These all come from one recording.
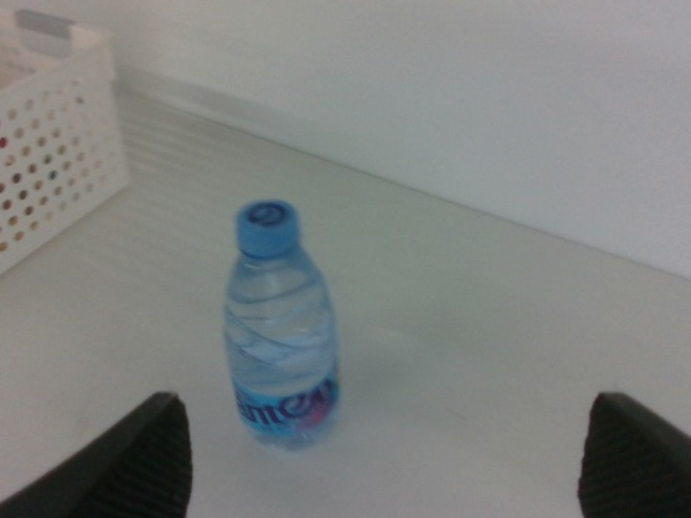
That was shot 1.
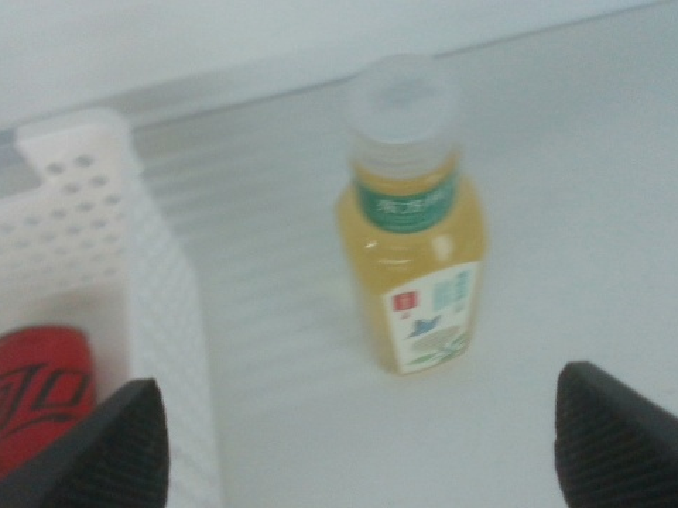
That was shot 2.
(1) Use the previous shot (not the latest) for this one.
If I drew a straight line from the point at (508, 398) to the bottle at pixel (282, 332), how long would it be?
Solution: Approx. 17.8 centimeters
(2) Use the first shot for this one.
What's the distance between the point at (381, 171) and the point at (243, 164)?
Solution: Approx. 14.3 centimeters
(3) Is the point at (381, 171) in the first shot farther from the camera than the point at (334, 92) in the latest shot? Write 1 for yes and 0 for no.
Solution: 1
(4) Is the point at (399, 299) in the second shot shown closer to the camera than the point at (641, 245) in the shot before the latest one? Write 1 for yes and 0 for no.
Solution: 1
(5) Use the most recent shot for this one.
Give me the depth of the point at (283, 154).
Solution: Approx. 47.8 centimeters
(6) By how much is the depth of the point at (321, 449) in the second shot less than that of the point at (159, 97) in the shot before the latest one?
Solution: 41.0 centimeters
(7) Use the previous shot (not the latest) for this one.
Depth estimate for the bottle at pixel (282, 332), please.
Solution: Approx. 34.5 centimeters
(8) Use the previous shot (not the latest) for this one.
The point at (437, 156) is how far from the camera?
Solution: Approx. 59.1 centimeters
